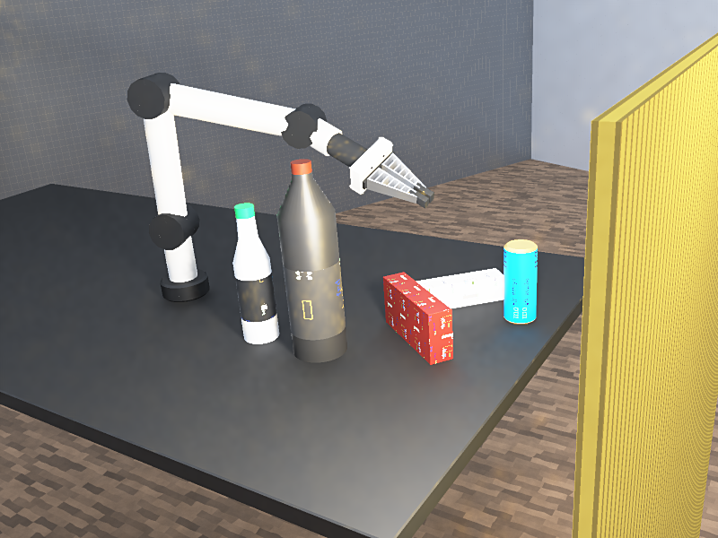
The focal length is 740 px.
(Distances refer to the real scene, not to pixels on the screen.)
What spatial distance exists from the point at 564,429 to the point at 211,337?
4.909ft

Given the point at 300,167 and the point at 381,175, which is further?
the point at 381,175

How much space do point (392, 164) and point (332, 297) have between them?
12.18 inches

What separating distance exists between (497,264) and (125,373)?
0.731 meters

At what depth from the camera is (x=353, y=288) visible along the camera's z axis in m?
1.416

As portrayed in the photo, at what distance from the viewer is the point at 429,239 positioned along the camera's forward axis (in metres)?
1.628

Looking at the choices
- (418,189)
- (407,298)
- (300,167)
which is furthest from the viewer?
(418,189)

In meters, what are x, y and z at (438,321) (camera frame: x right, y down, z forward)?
(0.118, 0.078, 1.105)

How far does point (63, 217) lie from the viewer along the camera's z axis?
1991 mm

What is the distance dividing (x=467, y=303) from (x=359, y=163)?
0.310 meters

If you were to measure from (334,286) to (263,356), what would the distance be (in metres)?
0.175

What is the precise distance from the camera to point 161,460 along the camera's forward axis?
97.3cm

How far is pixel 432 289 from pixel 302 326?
259 mm

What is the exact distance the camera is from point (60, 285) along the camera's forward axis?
153.9 centimetres

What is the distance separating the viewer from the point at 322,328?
3.735ft

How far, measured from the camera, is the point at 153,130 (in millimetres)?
1303

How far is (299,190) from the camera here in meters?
1.076

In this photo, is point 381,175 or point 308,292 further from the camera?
point 381,175

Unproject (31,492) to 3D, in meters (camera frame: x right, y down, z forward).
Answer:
(-1.009, 0.690, 2.285)

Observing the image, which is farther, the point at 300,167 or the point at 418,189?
the point at 418,189

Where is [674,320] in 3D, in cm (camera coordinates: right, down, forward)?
(35.0, 5.7, 82.3)

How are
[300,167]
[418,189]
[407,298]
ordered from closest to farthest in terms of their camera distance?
1. [300,167]
2. [407,298]
3. [418,189]

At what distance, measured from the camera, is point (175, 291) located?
1.402 metres
